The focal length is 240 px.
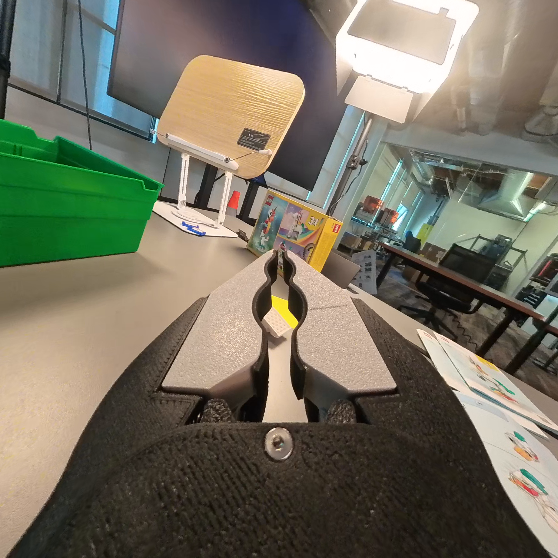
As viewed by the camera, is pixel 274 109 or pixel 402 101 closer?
pixel 274 109

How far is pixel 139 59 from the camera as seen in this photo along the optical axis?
110.8cm

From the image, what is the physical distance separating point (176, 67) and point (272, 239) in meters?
1.31

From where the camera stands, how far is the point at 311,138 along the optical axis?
2036 millimetres

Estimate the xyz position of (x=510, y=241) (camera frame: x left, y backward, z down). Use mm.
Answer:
(-4498, -4674, -740)

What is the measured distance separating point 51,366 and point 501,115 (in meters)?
5.74

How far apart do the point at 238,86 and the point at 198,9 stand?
1093 millimetres

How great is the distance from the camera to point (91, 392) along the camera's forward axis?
15.5cm

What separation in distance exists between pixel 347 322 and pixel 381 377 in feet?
0.07

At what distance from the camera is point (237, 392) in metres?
0.07

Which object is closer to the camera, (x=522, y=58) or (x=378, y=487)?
(x=378, y=487)

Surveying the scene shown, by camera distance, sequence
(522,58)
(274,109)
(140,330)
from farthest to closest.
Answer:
(522,58)
(274,109)
(140,330)

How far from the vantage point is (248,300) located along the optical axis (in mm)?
95

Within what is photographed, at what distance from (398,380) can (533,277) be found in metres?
6.50

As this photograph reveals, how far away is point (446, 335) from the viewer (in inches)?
108.98

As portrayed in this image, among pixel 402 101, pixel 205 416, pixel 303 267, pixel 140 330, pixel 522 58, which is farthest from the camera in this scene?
pixel 522 58

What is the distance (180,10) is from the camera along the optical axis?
1112 millimetres

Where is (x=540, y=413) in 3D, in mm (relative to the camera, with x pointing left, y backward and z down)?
(-376, -350, 192)

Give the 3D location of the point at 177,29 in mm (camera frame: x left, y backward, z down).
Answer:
(477, -1139, -1187)

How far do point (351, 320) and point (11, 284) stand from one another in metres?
0.28

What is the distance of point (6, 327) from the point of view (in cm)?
17.3

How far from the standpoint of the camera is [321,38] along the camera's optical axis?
1629 millimetres
